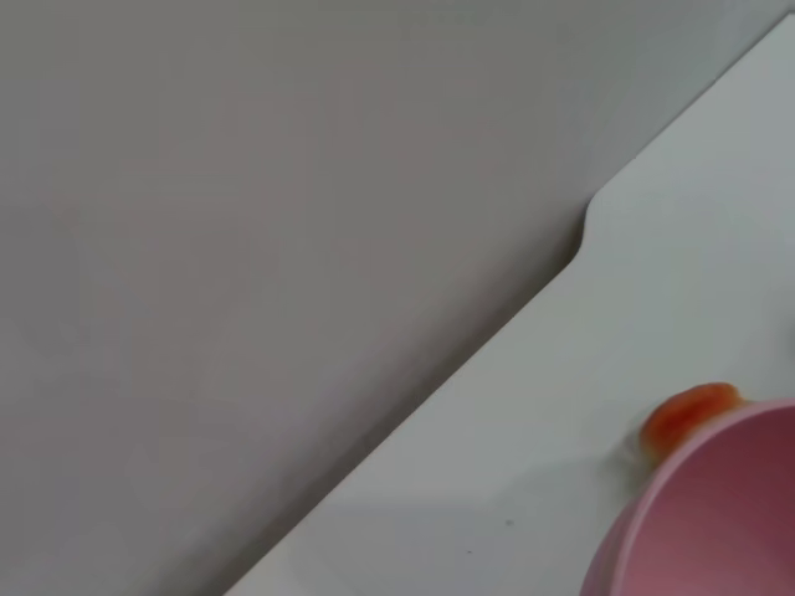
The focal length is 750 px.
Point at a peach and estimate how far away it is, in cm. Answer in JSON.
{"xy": [691, 409], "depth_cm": 35.0}
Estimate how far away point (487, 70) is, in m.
0.344
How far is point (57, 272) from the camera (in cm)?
24.4
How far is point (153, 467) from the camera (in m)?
0.328
